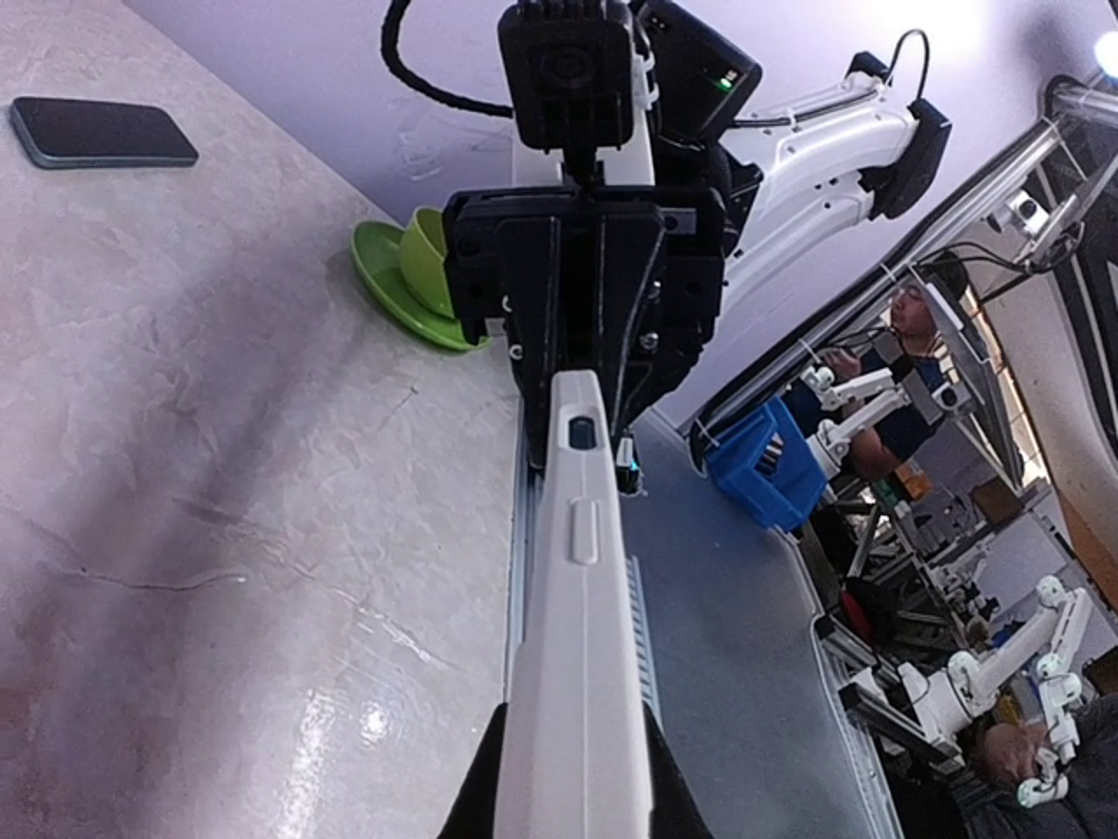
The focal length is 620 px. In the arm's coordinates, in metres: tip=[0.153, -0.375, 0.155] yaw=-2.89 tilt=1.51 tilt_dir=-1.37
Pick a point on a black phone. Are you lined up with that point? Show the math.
Black phone: pixel (63, 131)
Going straight down, the gripper lands: below the picture
Offset right in the picture ≈ -0.302 m
Offset up in the picture ≈ 0.266 m
Picture right, in the arm's axes = (cos(yaw), sin(yaw)) = (cos(-2.89), sin(-2.89)) = (-0.969, -0.249)
Picture up, in the arm's axes = (-sin(yaw), cos(yaw)) = (0.249, -0.969)
Move = offset right · picture right + offset up · picture up = -0.302 · (-0.969, -0.249) + 0.266 · (0.249, -0.969) = (0.359, -0.183) m
New position = tip + move = (0.153, -0.375) + (0.359, -0.183) = (0.512, -0.558) m
Length of the move = √(0.359² + (-0.183)²) = 0.403 m
Lined up (within 0.02 m)? 0.403 ≥ 0.02, so no
